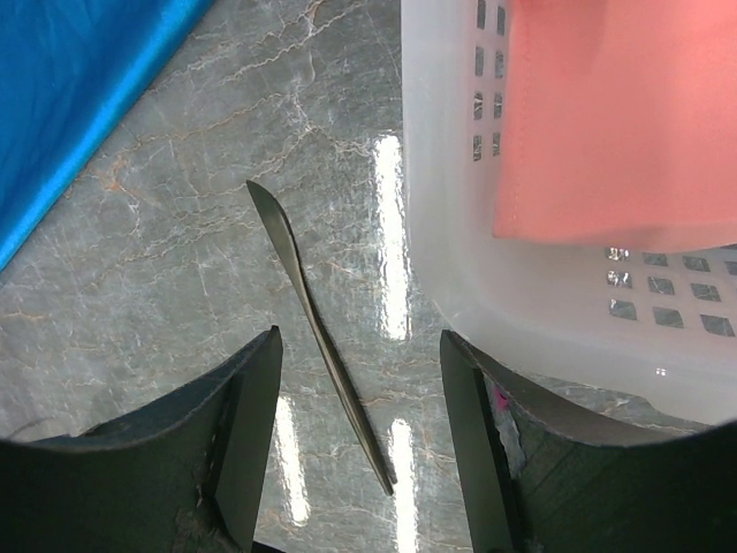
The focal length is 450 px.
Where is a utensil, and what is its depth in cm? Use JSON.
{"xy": [274, 219], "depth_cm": 25.7}
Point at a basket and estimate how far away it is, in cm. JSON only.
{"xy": [640, 323], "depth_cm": 11.1}
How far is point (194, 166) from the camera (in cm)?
26.6
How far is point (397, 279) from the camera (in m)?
0.240
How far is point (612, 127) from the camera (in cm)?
10.9
